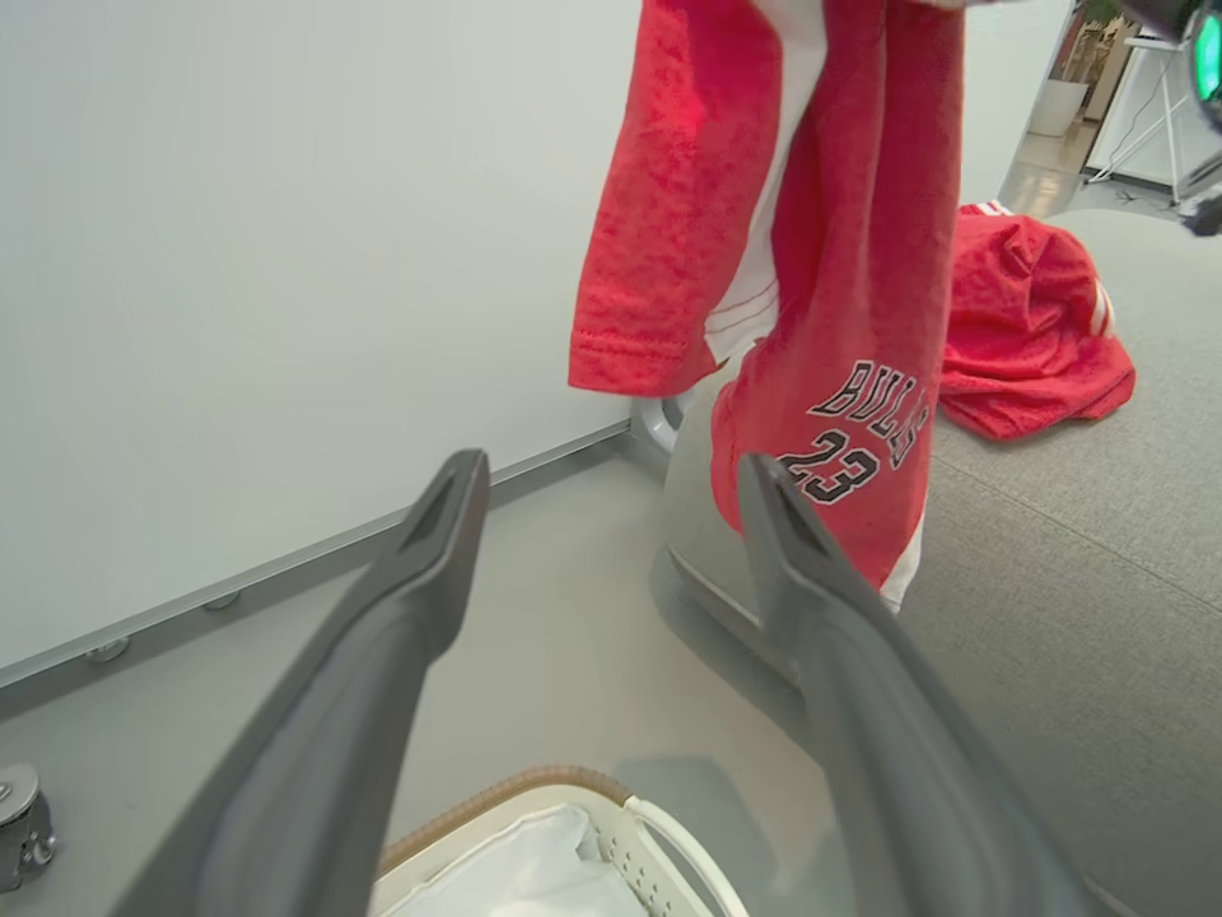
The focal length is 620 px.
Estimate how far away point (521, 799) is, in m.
0.411
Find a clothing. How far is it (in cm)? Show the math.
Position in the image: (829, 201)
Opposite edges: (587, 257), (947, 301)
Span in pixels = sqrt((947 - 587)^2 + (301 - 257)^2) = 363 px
Real span: about 11.0 cm
Depth = focal length * real span / span in pixels = 620 * 11.0 / 363 = 18.8 cm
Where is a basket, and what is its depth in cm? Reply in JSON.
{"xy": [630, 823], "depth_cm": 39.7}
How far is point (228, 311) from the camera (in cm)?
50.6
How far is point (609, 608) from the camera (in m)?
0.719
